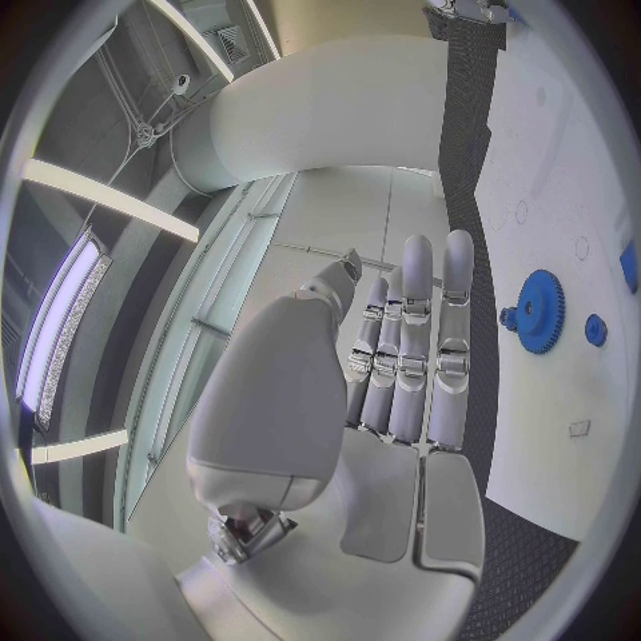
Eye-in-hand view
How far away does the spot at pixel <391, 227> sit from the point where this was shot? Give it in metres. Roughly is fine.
The camera is 1.21 m from the spot at pixel <391, 227>.
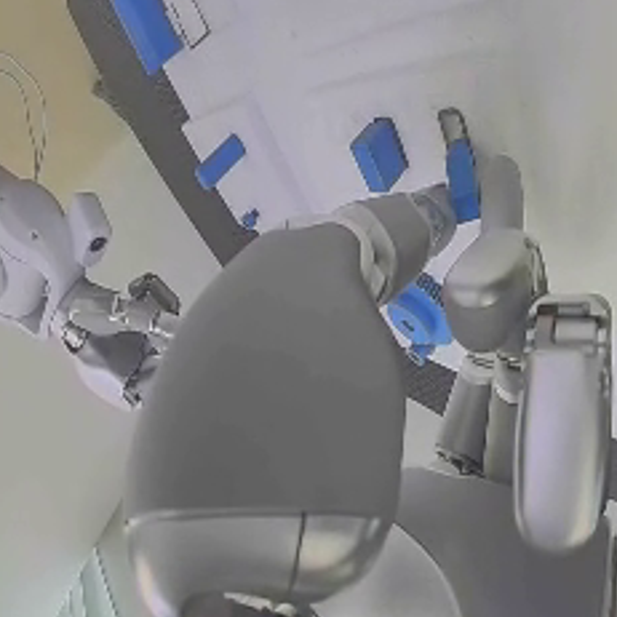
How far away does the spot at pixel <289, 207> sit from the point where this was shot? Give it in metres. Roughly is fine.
The camera is 0.28 m from the spot at pixel <289, 207>.
